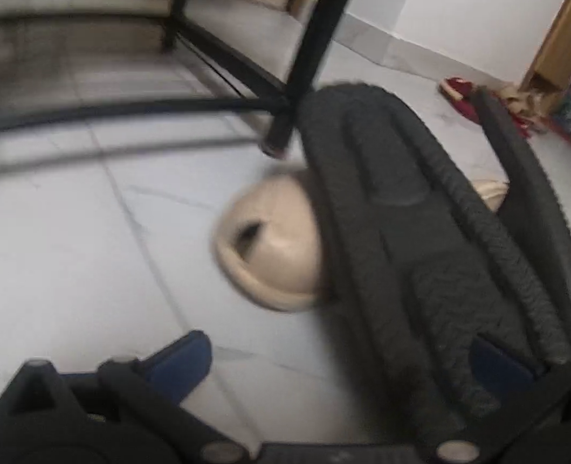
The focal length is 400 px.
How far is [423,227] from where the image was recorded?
0.209 metres

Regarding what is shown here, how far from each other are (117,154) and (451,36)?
110.3cm

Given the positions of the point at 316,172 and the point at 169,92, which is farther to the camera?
the point at 169,92

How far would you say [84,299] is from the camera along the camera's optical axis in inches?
7.37

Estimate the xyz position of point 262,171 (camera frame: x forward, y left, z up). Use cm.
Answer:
(34.0, 2.0, 5.2)

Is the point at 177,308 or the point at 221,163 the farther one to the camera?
the point at 221,163

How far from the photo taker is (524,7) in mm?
1113

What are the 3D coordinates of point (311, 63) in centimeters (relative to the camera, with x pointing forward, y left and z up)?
(31.6, -1.9, 14.2)

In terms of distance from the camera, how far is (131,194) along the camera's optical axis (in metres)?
0.262

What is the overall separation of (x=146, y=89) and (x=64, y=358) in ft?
1.058

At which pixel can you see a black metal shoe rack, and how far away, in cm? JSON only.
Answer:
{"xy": [314, 35], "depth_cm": 30.3}

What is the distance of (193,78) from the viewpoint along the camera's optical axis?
462 millimetres

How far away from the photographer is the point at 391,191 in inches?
8.59

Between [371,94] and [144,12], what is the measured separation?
0.401 meters

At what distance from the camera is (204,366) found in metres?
0.128

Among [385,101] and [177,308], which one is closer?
[177,308]

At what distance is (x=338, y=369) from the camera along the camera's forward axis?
0.203m

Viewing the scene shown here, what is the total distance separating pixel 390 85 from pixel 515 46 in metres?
0.878
